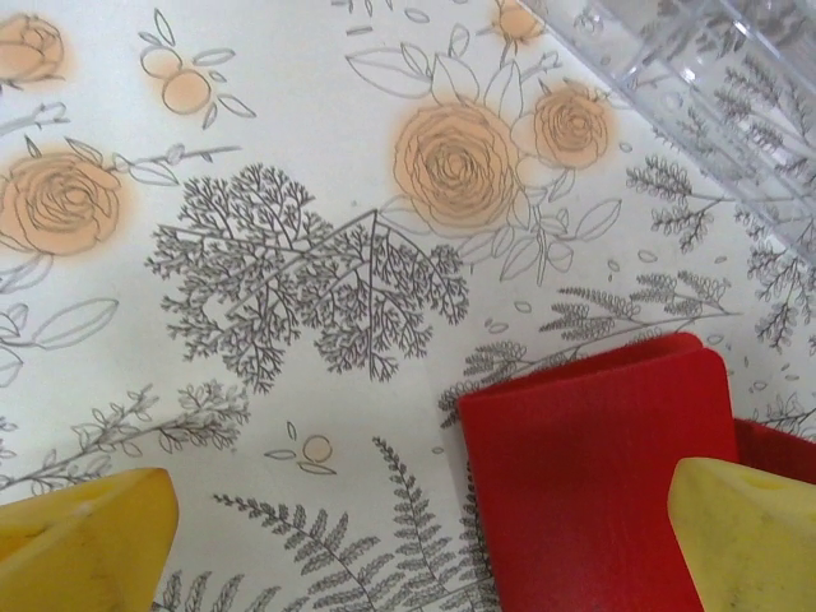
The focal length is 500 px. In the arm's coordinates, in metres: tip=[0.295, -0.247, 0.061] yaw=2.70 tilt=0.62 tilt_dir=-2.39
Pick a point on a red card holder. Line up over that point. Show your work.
Red card holder: pixel (576, 445)
Spot straight below the gripper: (379, 451)
Gap right in the picture ≈ 0.050 m
Gap up in the picture ≈ 0.002 m
Picture right, in the arm's axes = (cos(yaw), sin(yaw)) = (cos(2.70), sin(2.70)) = (-0.904, 0.427)
Picture up, in the arm's axes = (-sin(yaw), cos(yaw)) = (-0.427, -0.904)
Move = gap right × picture right + gap up × picture up = 0.050 × (-0.904, 0.427) + 0.002 × (-0.427, -0.904) = (-0.046, 0.020) m
Goal = tip + move = (0.295, -0.247) + (-0.046, 0.020) = (0.249, -0.227) m
Length of the move = √((-0.046)² + 0.020²) = 0.050 m
Already lined up (within 0.02 m)? 0.050 ≥ 0.02, so no
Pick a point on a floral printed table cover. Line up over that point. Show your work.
Floral printed table cover: pixel (296, 223)
Spot straight below the gripper: (379, 451)
Gap right in the picture ≈ -0.022 m
Gap up in the picture ≈ 0.063 m
Picture right, in the arm's axes = (cos(yaw), sin(yaw)) = (cos(2.70), sin(2.70)) = (-0.904, 0.427)
Picture up, in the arm's axes = (-sin(yaw), cos(yaw)) = (-0.427, -0.904)
Move = gap right × picture right + gap up × picture up = -0.022 × (-0.904, 0.427) + 0.063 × (-0.427, -0.904) = (-0.007, -0.066) m
Goal = tip + move = (0.295, -0.247) + (-0.007, -0.066) = (0.288, -0.313) m
Length of the move = √((-0.007)² + (-0.066)²) = 0.066 m
Already lined up (within 0.02 m)? 0.066 ≥ 0.02, so no
